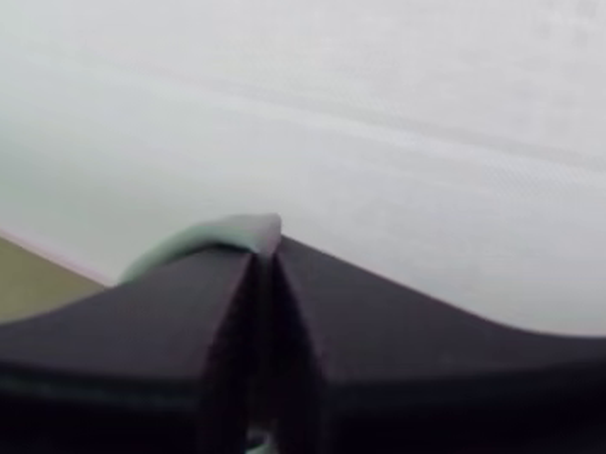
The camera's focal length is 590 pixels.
From the camera, how far is point (57,53)? Tell me briefly.
The z-distance from the camera to point (57,53) is 50.6 centimetres.
Tell me the distance between the camera and point (130,182). Use a full sentence.
The distance between the camera and point (130,182) comes out to 56.9 centimetres.
need distance point (201,123) to point (7,99)
Use a full sentence.
Point (7,99) lies at a distance from point (201,123) of about 23.9 centimetres.
